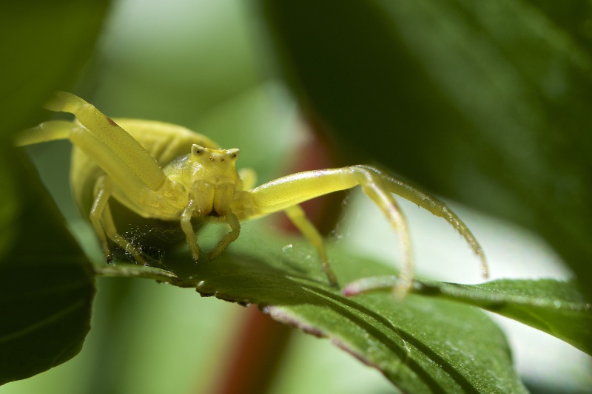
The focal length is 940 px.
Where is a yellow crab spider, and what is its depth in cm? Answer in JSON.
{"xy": [206, 184], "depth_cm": 4.0}
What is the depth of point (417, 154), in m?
0.040
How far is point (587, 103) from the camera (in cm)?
3.6
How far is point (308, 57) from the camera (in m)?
0.041
